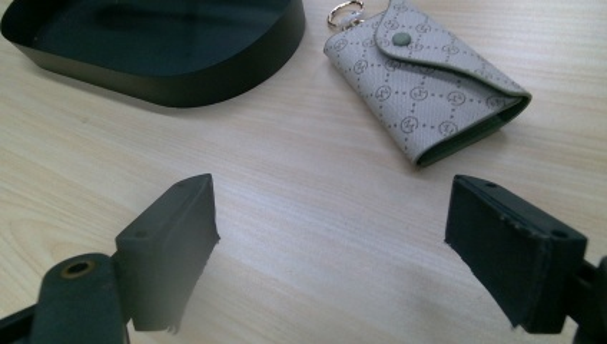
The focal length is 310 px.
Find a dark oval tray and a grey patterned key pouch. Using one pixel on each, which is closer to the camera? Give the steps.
Dark oval tray: pixel (179, 53), depth ≈ 24.7 cm
Grey patterned key pouch: pixel (437, 93), depth ≈ 15.6 cm
Comparison: 15.6 < 24.7
Closer to the camera: grey patterned key pouch
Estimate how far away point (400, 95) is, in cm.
16.0
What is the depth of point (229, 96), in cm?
21.1
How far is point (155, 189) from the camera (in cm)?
18.5
